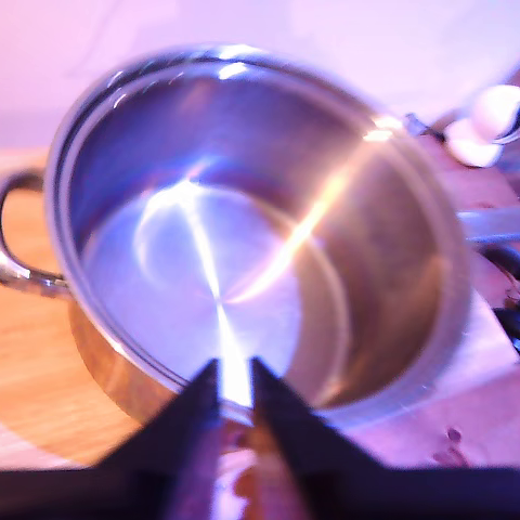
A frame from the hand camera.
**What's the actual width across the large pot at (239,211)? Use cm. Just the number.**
21.1

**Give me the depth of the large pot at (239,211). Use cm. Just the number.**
39.0

